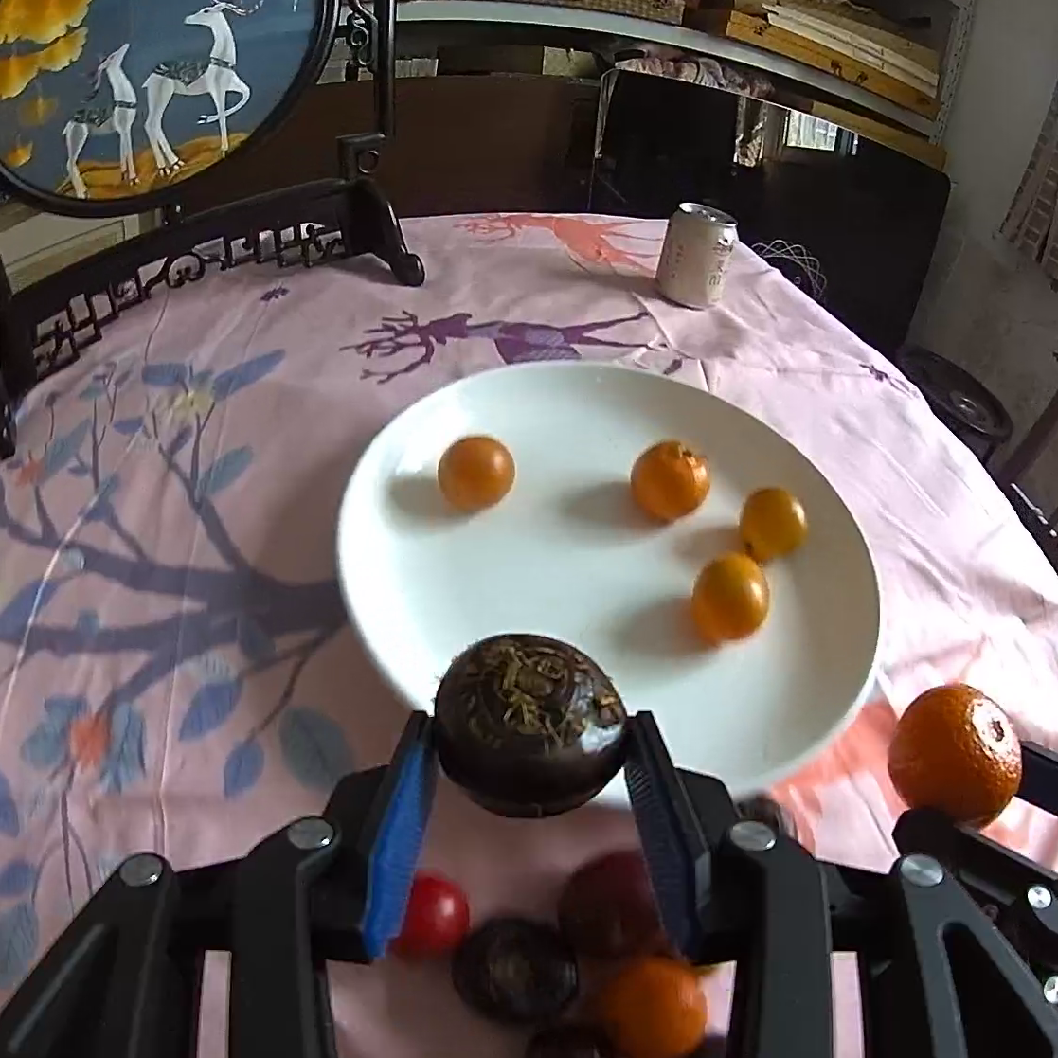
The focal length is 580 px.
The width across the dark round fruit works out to 0.04 m.
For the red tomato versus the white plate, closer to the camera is the red tomato.
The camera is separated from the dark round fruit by 0.11 m.
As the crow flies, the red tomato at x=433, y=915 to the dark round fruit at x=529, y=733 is 0.10 m.
